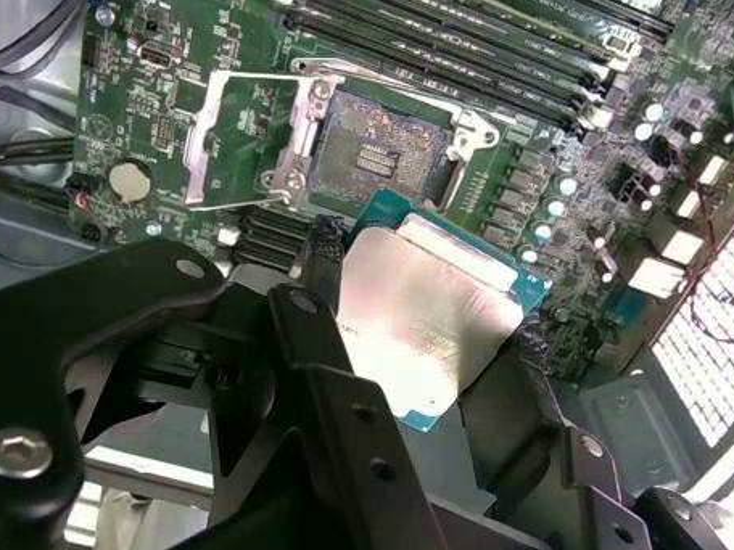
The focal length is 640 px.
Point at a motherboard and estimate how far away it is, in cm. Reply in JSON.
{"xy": [540, 106], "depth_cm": 29.6}
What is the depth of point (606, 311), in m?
0.36
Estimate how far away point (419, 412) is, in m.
0.16
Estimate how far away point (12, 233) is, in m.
0.32
